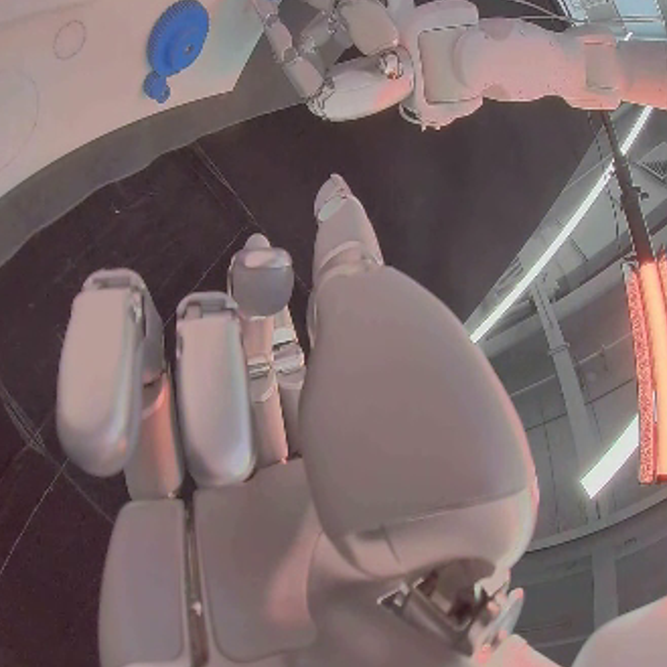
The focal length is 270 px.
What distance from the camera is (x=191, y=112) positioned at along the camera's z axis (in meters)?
0.275

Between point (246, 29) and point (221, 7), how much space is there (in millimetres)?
69

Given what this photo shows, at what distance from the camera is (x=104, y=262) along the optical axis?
539 mm

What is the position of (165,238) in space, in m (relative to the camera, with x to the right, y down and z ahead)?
(-0.497, -0.213, 0.694)

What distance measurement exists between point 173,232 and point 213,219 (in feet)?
0.537

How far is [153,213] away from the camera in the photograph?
2.152 feet

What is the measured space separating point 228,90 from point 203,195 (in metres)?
0.582

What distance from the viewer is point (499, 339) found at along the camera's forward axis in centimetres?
258.8

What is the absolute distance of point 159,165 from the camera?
2.155 ft

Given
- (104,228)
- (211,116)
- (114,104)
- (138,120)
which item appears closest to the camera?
(114,104)

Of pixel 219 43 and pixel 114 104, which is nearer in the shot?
pixel 114 104

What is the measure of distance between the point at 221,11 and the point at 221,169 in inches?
29.96

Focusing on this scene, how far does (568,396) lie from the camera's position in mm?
1509

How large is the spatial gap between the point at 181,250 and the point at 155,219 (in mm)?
111

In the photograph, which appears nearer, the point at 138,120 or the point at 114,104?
the point at 114,104

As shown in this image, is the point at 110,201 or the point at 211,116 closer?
the point at 211,116

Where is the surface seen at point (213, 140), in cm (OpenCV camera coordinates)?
(-42.1, -52.6, 79.7)

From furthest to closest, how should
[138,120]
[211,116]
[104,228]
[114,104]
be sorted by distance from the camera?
1. [104,228]
2. [211,116]
3. [138,120]
4. [114,104]

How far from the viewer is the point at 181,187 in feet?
2.411

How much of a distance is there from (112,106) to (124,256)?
566mm

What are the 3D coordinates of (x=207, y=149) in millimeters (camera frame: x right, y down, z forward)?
(-449, -511, 812)

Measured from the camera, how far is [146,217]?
0.639 m

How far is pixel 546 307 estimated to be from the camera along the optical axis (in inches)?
80.21
